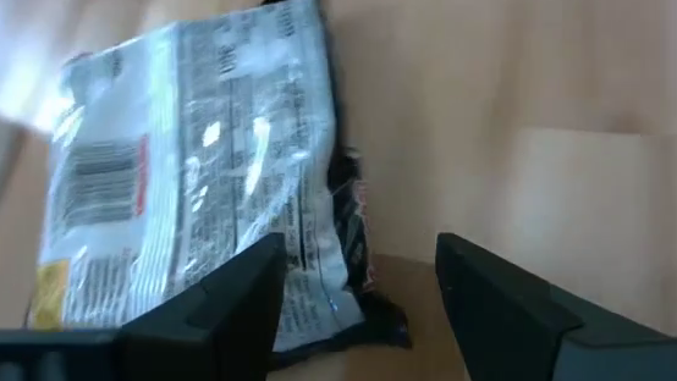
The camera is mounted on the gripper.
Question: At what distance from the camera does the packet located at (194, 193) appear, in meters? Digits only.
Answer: 0.118

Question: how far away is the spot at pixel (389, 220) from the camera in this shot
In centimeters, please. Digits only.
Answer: 13.4

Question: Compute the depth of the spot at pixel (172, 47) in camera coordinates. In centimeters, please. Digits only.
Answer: 13.9

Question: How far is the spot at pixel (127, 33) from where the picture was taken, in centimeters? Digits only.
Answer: 19.9

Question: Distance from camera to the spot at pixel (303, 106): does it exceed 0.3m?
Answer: no

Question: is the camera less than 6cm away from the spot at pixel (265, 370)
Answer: no

